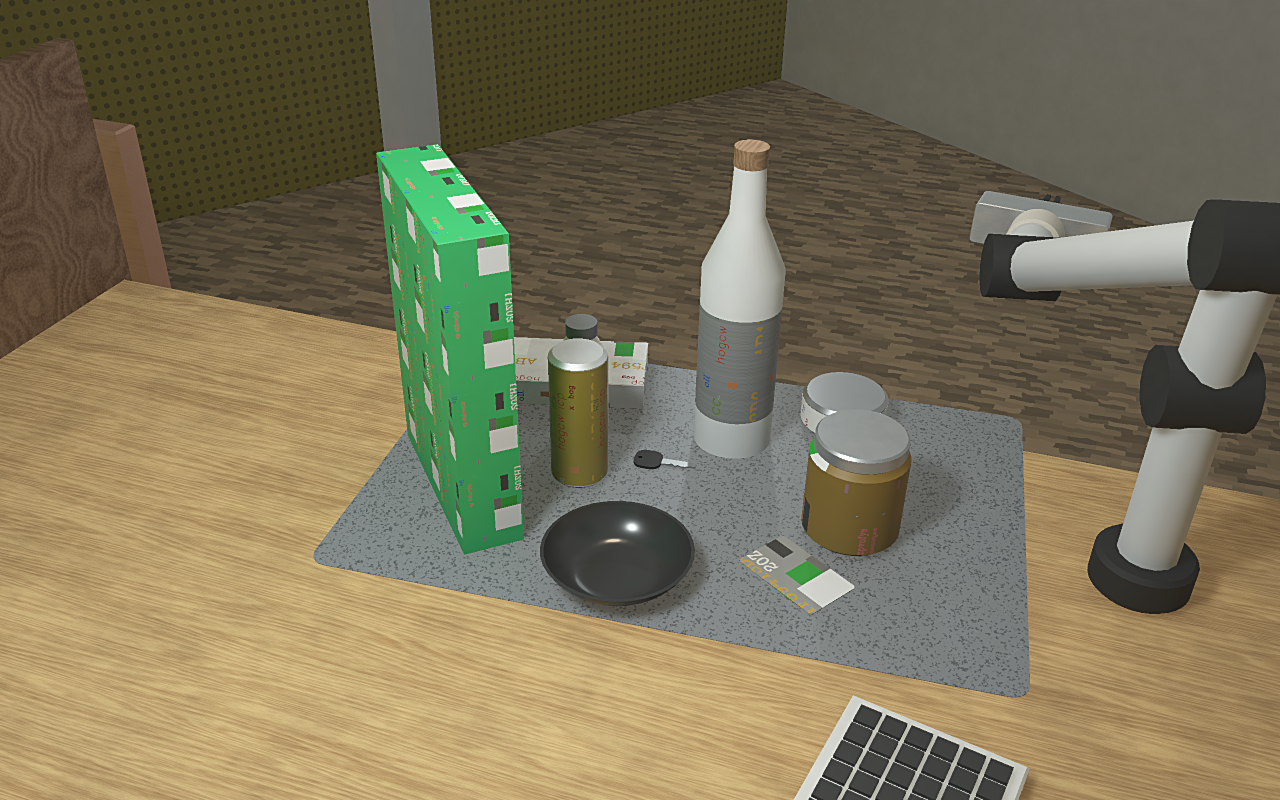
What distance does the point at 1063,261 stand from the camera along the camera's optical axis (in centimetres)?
102.3

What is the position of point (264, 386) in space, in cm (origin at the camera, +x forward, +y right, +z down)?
(123.0, -39.4, -1.4)

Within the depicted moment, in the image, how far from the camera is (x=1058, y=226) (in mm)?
1211

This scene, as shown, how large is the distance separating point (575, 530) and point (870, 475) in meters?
0.255

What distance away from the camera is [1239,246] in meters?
0.778

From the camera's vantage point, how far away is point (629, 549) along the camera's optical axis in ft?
3.317

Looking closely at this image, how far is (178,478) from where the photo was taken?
109.4 centimetres

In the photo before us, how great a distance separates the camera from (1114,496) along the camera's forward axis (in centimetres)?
109.3

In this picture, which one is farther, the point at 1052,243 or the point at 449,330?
the point at 1052,243

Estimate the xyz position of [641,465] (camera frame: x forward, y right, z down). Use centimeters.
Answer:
(111.6, 0.1, 6.2)

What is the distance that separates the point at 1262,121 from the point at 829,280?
137.4 cm

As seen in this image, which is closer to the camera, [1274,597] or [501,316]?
[501,316]

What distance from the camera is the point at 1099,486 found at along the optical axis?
3.627ft

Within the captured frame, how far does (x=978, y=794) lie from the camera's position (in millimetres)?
786

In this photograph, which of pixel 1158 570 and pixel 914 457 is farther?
pixel 914 457

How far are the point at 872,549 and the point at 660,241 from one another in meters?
2.796

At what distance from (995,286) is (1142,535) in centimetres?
29.6
